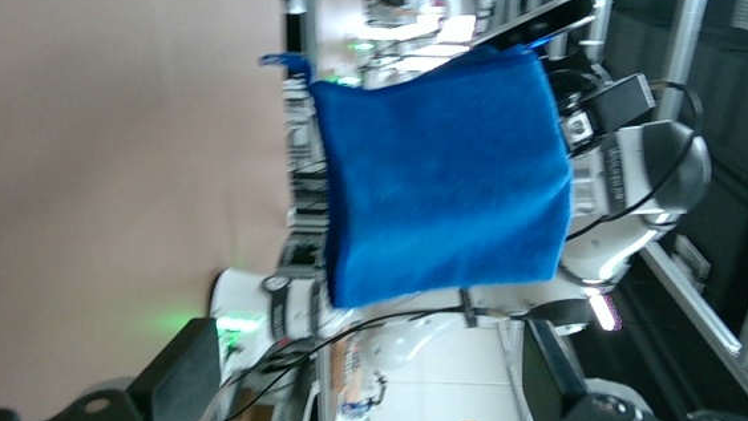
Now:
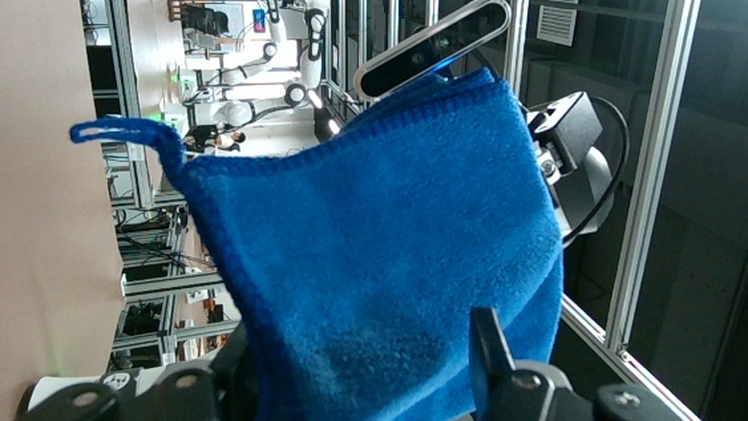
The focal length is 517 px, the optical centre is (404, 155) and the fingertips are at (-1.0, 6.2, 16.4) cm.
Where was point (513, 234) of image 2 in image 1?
[523, 162]
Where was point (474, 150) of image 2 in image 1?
[504, 101]
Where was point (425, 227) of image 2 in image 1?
[457, 145]
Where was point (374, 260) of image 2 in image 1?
[415, 156]
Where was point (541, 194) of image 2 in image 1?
[554, 140]
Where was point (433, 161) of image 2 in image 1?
[472, 104]
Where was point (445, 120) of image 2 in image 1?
[482, 77]
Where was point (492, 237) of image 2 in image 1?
[505, 160]
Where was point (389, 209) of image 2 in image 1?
[435, 129]
